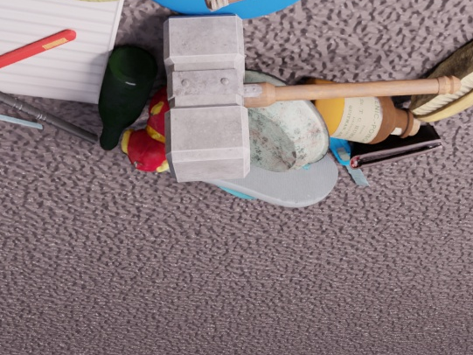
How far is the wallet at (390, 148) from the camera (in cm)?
105.2
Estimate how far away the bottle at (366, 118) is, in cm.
100.0
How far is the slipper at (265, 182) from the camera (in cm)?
104.9
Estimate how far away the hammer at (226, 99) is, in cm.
86.2
